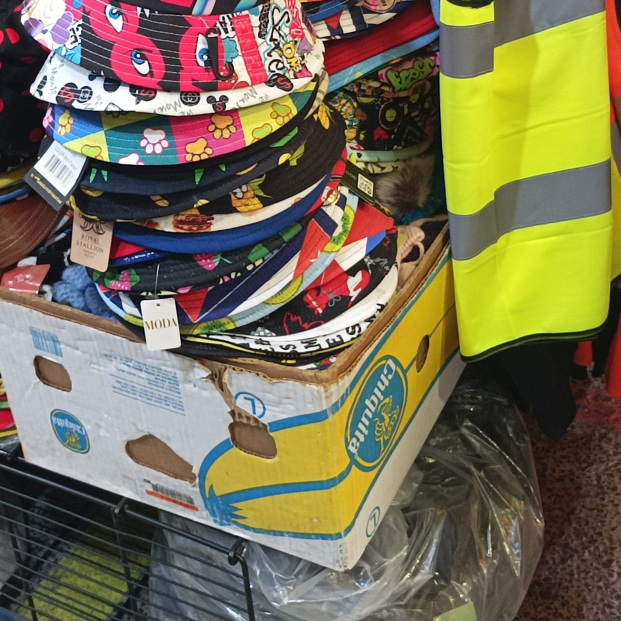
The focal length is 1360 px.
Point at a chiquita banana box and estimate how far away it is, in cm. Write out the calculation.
Pixel: (237, 417)
Opposite edges: (12, 403), (431, 424)
Size in pixels = √((431 − 12)² + (424 − 403)²) = 420 px
True size ≈ 38.3 cm
Distance = focal length × true size / size in pixels = 1360 × 38.3 / 420 = 124.0 cm
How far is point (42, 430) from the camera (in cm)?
135.2
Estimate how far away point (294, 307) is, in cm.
119.7
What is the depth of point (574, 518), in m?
1.638
